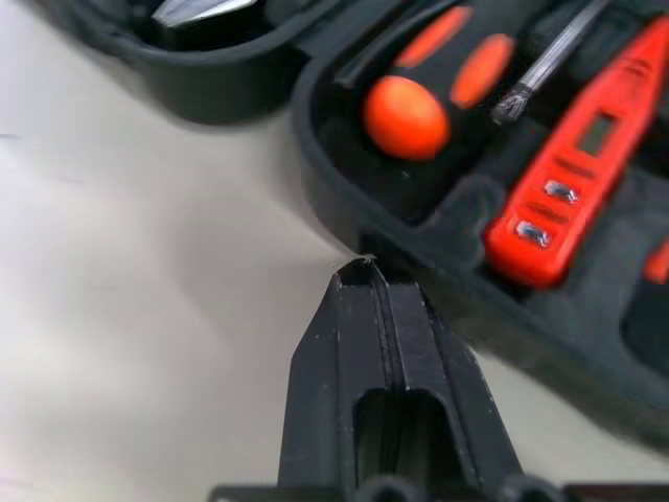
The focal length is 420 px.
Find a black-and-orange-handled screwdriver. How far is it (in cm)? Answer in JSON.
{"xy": [444, 80], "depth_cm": 10.8}
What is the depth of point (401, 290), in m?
0.074
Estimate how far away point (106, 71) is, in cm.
12.5
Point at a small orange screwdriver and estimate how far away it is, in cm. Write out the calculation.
Position in the image: (580, 156)
Opposite edges: (556, 128), (621, 170)
Span in the image = √((621 - 556)² + (170 - 128)²) = 77 px
True span ≈ 1.9 cm
Distance from the camera = focal length × true span / span in the image = 420 × 1.9 / 77 = 10.4 cm
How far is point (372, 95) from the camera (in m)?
0.109
